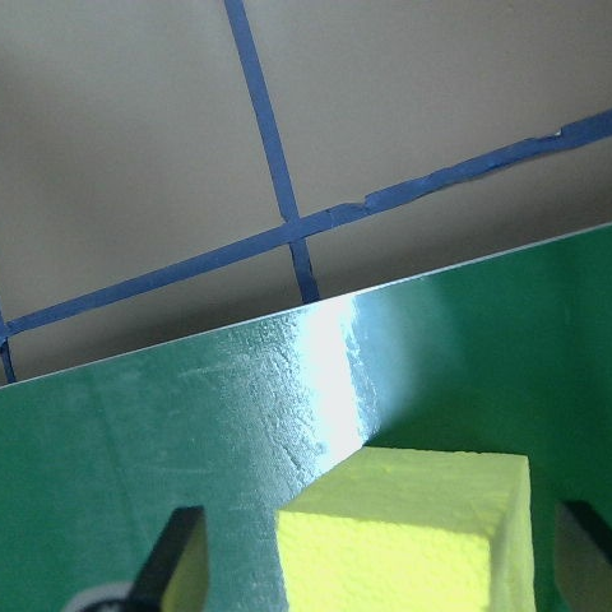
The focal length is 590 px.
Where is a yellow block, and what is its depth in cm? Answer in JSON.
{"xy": [399, 529], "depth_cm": 14.9}
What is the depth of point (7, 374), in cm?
40.6
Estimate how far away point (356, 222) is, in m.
0.284
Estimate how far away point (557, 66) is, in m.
0.239
